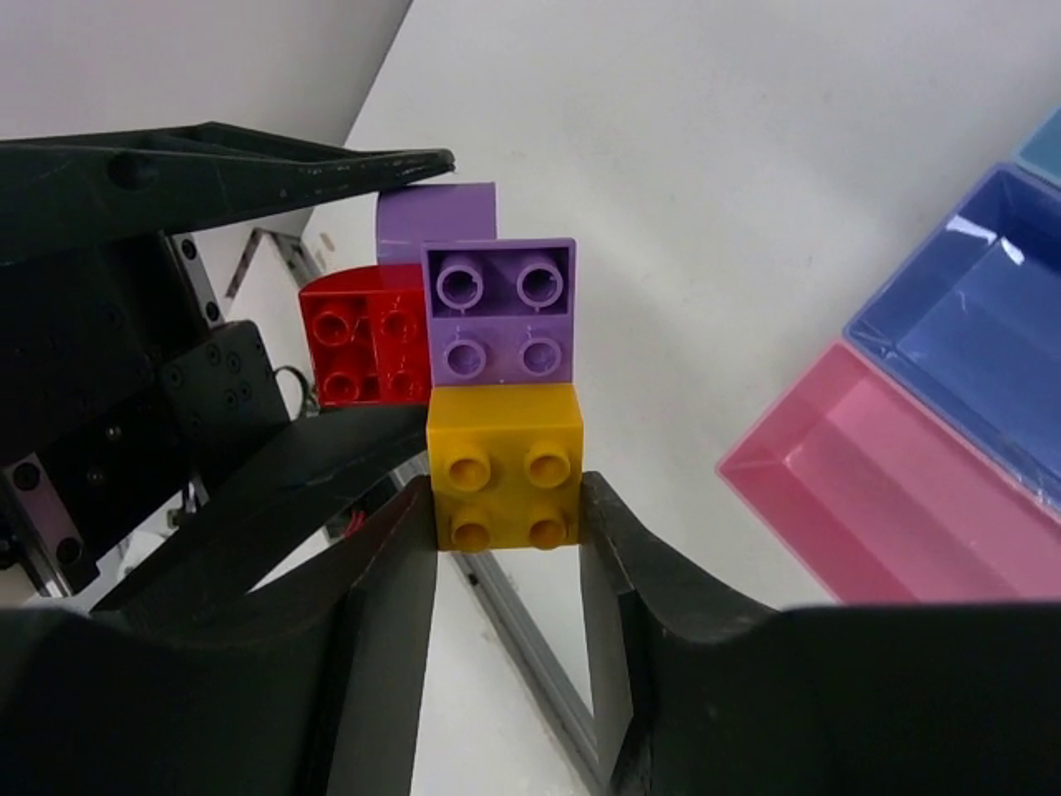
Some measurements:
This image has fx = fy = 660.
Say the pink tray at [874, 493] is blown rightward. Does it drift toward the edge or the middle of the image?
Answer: the edge
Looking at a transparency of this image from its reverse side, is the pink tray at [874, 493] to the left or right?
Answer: left
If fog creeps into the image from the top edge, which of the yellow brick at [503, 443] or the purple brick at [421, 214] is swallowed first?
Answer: the purple brick
